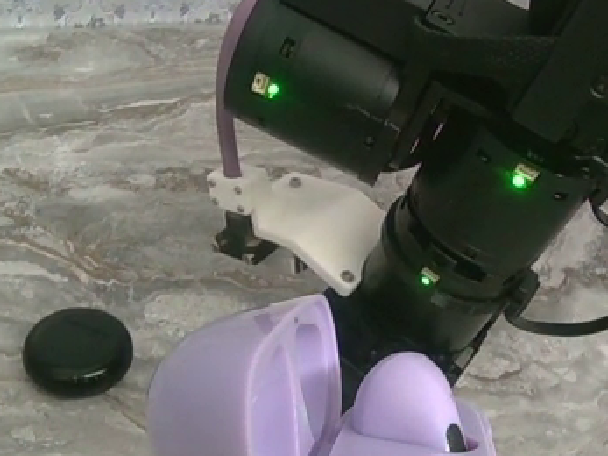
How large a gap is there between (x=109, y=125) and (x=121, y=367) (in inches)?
8.85

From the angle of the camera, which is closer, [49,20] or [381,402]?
[381,402]

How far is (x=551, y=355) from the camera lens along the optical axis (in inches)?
16.98

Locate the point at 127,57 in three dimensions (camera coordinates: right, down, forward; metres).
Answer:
(-0.141, -0.137, 0.589)

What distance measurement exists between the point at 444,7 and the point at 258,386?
17.9 cm

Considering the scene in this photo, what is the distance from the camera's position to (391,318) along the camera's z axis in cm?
27.4

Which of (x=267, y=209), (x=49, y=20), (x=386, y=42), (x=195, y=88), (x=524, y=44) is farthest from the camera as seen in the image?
(x=49, y=20)

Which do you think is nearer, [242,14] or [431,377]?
[431,377]

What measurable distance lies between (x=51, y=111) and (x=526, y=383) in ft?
1.216

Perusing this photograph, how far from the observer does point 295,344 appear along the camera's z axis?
8.2cm

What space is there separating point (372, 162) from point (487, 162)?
1.51 inches

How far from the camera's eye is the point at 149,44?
61.3 centimetres

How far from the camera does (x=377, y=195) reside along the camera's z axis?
52.4cm

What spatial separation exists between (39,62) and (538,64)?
1.492 ft

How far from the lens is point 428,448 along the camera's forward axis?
77mm

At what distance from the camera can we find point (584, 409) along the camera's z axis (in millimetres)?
401

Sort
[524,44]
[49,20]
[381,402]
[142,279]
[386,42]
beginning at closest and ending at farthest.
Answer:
[381,402], [524,44], [386,42], [142,279], [49,20]

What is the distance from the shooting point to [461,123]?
0.225m

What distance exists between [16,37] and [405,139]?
0.438 metres

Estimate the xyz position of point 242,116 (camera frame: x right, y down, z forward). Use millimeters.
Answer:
(-20, -37, 241)

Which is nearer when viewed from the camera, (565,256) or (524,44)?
(524,44)

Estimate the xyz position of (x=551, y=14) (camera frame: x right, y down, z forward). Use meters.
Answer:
(0.067, -0.058, 0.183)

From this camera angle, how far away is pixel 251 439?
0.060m
